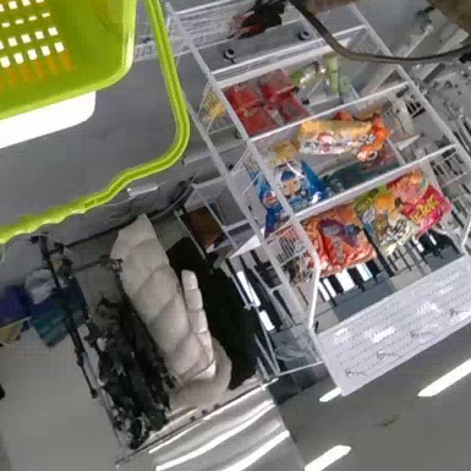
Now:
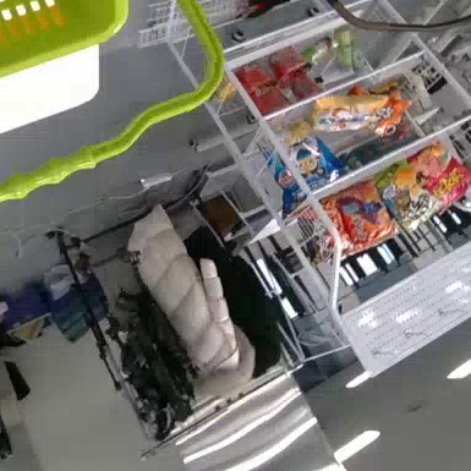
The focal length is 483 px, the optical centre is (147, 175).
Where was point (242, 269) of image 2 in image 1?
[223, 281]
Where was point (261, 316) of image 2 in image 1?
[239, 328]
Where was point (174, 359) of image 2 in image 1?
[151, 368]
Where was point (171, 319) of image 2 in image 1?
[150, 329]
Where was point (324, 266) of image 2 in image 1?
[303, 285]
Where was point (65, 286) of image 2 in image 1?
[46, 291]
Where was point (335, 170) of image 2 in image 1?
[318, 192]
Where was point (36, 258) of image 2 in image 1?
[18, 262]
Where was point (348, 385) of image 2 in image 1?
[320, 400]
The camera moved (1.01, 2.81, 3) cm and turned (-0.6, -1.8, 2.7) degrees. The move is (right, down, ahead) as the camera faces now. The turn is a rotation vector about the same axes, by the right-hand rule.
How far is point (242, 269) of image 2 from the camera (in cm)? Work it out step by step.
Match in image 1: (223, 281)
Lens distortion: small
Corrected for the turn = (223, 281) rotated by (0.6, 1.8, -2.7) degrees = (243, 272)
Shift in y = 272 - 269 = 3 px, too small to triangulate
Depth: about 333.8 cm
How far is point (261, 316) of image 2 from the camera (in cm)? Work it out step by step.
Match in image 1: (239, 328)
Lens distortion: small
Corrected for the turn = (239, 328) rotated by (0.6, 1.8, -2.7) degrees = (262, 319)
Shift in y = 319 - 316 = 3 px, too small to triangulate
Depth: about 321.6 cm
